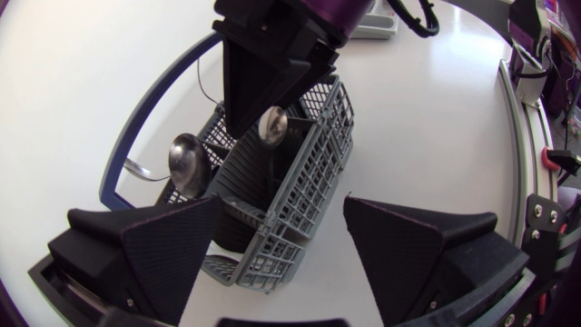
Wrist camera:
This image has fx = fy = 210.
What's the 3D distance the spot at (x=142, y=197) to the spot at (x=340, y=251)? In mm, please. 496 mm
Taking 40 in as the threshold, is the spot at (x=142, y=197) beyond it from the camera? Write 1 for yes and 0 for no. 0
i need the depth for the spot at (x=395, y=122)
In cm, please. 27.3 cm
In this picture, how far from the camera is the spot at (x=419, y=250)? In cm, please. 4.7 cm
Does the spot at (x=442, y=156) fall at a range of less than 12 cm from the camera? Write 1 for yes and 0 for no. 0
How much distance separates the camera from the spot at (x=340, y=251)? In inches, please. 8.2 in
